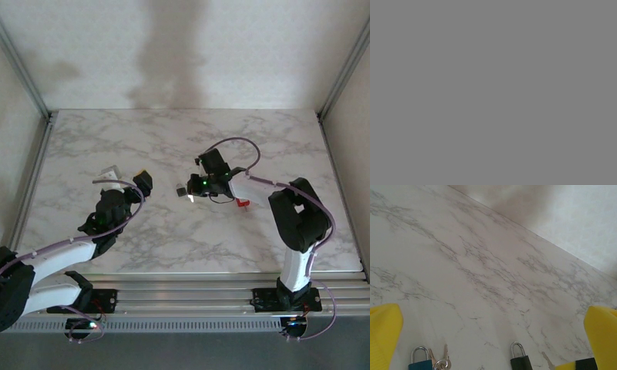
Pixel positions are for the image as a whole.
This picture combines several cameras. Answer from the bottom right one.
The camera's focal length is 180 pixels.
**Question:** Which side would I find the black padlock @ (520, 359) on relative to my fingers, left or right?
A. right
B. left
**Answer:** A. right

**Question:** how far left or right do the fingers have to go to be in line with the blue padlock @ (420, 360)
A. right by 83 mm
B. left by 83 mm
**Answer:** B. left by 83 mm

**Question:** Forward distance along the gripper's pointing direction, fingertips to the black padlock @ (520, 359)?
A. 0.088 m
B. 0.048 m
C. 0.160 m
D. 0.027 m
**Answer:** A. 0.088 m

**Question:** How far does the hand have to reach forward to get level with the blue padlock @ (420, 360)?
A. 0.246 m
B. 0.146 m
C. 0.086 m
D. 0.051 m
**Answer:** D. 0.051 m

